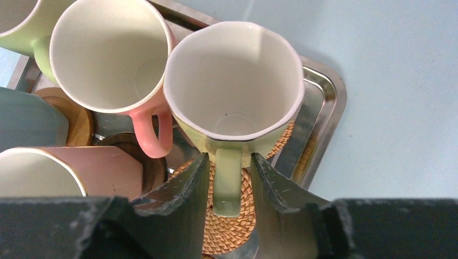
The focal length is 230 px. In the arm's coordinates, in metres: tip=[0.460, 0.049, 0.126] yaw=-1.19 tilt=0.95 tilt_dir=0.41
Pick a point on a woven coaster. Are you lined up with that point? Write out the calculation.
Woven coaster: at (233, 229)
Spot straight below the gripper: (230, 157)
Gap right in the picture: about -0.001 m
Gap up in the picture: about -0.081 m
Picture right, in the arm's axes = (cos(yaw), sin(yaw)) = (cos(-1.19), sin(-1.19)) = (0.372, -0.928)
Picture up, in the arm's axes = (-sin(yaw), cos(yaw)) = (0.928, 0.372)
Move = gap right * picture right + gap up * picture up = -0.001 * (0.372, -0.928) + (-0.081) * (0.928, 0.372) = (-0.076, -0.029) m
Goal = tip + move = (0.460, 0.049) + (-0.076, -0.029) = (0.384, 0.020) m
Length of the move = sqrt((-0.076)^2 + (-0.029)^2) = 0.081 m
Lined up (within 0.02 m)? 0.081 >= 0.02, so no
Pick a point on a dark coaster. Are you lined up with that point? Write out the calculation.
Dark coaster: at (157, 164)
Spot straight below the gripper: (230, 157)
Gap right in the picture: about -0.084 m
Gap up in the picture: about -0.014 m
Picture right, in the arm's axes = (cos(yaw), sin(yaw)) = (cos(-1.19), sin(-1.19)) = (0.372, -0.928)
Picture up, in the arm's axes = (-sin(yaw), cos(yaw)) = (0.928, 0.372)
Move = gap right * picture right + gap up * picture up = -0.084 * (0.372, -0.928) + (-0.014) * (0.928, 0.372) = (-0.044, 0.073) m
Goal = tip + move = (0.460, 0.049) + (-0.044, 0.073) = (0.416, 0.122) m
Length of the move = sqrt((-0.044)^2 + 0.073^2) = 0.085 m
Lined up (within 0.02 m)? 0.085 >= 0.02, so no
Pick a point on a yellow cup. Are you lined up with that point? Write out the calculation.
Yellow cup: at (233, 80)
Spot straight below the gripper: (230, 157)
Gap right in the picture: about 0.002 m
Gap up in the picture: about 0.054 m
Picture right, in the arm's axes = (cos(yaw), sin(yaw)) = (cos(-1.19), sin(-1.19)) = (0.372, -0.928)
Picture up, in the arm's axes = (-sin(yaw), cos(yaw)) = (0.928, 0.372)
Move = gap right * picture right + gap up * picture up = 0.002 * (0.372, -0.928) + 0.054 * (0.928, 0.372) = (0.051, 0.018) m
Goal = tip + move = (0.460, 0.049) + (0.051, 0.018) = (0.511, 0.067) m
Length of the move = sqrt(0.051^2 + 0.018^2) = 0.054 m
Lined up (within 0.02 m)? 0.054 >= 0.02, so no
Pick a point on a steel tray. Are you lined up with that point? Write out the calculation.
Steel tray: at (332, 95)
Spot straight below the gripper: (230, 157)
Gap right in the picture: about 0.105 m
Gap up in the picture: about 0.060 m
Picture right, in the arm's axes = (cos(yaw), sin(yaw)) = (cos(-1.19), sin(-1.19)) = (0.372, -0.928)
Picture up, in the arm's axes = (-sin(yaw), cos(yaw)) = (0.928, 0.372)
Move = gap right * picture right + gap up * picture up = 0.105 * (0.372, -0.928) + 0.060 * (0.928, 0.372) = (0.095, -0.075) m
Goal = tip + move = (0.460, 0.049) + (0.095, -0.075) = (0.555, -0.026) m
Length of the move = sqrt(0.095^2 + (-0.075)^2) = 0.121 m
Lined up (within 0.02 m)? 0.121 >= 0.02, so no
